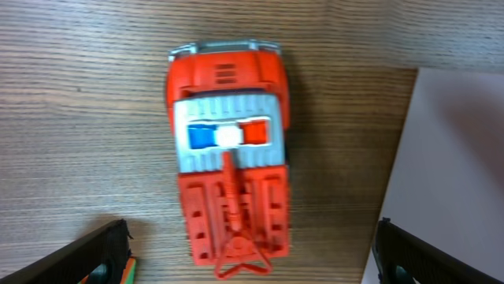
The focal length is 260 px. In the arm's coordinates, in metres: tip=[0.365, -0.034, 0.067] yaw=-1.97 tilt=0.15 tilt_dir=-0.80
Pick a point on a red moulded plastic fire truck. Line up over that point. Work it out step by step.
Red moulded plastic fire truck: at (231, 181)
Where the gripper would land: (248, 212)
Offset right in the image ≈ -0.008 m
Offset up in the image ≈ 0.015 m
Image right, in the arm's axes = (cos(yaw), sin(yaw)) = (cos(-1.97), sin(-1.97)) = (-0.389, -0.921)
Image up, in the arm's axes = (-sin(yaw), cos(yaw)) = (0.921, -0.389)
Move = offset right * image right + offset up * image up = -0.008 * (-0.389, -0.921) + 0.015 * (0.921, -0.389) = (0.017, 0.002) m
Target = tip + move = (0.365, -0.034) + (0.017, 0.002) = (0.382, -0.032) m
Length of the move = sqrt(0.017^2 + 0.002^2) = 0.017 m
Lined up before moving (within 0.02 m)? 0.017 < 0.02, so yes
